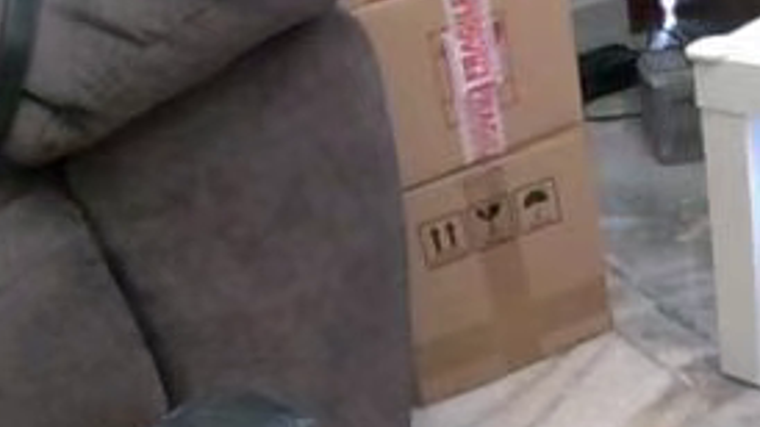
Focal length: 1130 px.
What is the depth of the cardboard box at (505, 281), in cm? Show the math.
Real size ≈ 21.2 cm
Edges: (492, 163), (516, 367)
Size in pixels = sqrt((516 - 492)^2 + (367 - 163)^2) = 205 px
Depth = focal length * real size / size in pixels = 1130 * 21.2 / 205 = 116.9 cm
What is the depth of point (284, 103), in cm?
75.8
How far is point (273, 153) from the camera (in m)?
0.769
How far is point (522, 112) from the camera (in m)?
1.053
